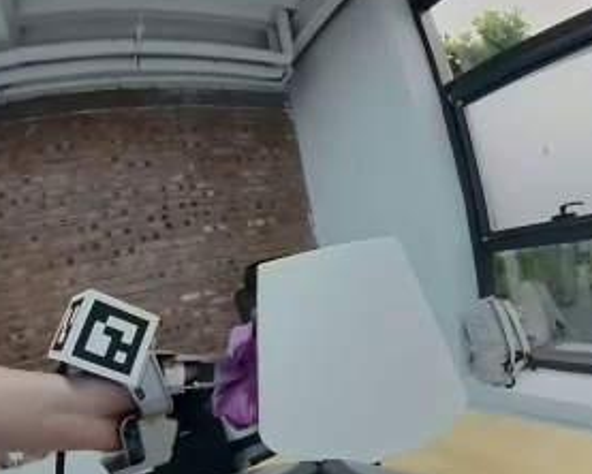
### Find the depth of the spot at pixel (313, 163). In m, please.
~2.414 m

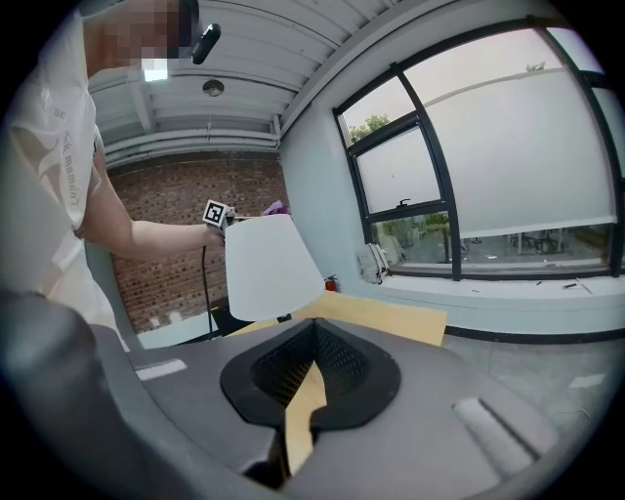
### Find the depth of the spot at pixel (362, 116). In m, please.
~1.344 m

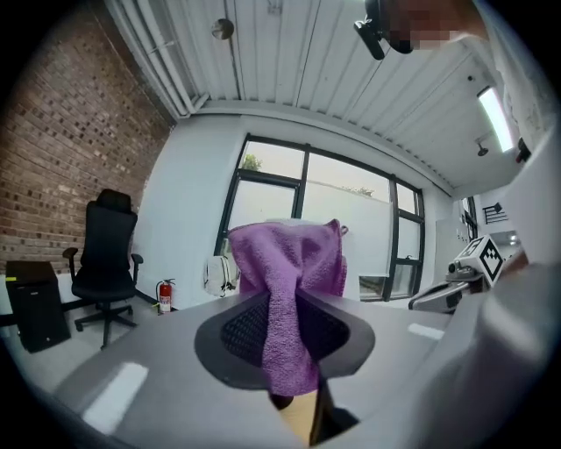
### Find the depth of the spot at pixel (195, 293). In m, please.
~1.153 m

